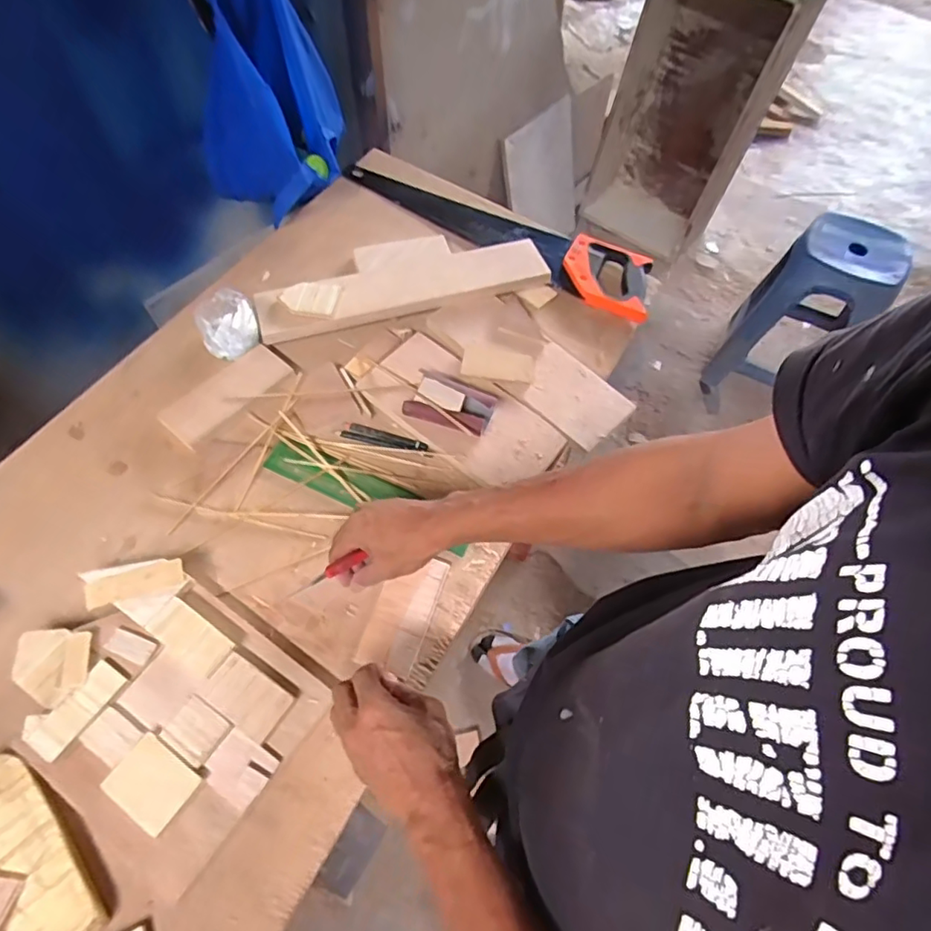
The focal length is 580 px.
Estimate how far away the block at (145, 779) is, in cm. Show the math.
Endpoints: (177, 756), (125, 814)
Real size ≈ 6.6 cm
Size in pixels = √((177 − 125)² + (814 − 756)²) = 78 px
Distance from the camera = focal length × real size ÷ size in pixels = 580 × 6.6 ÷ 78 = 49.1 cm
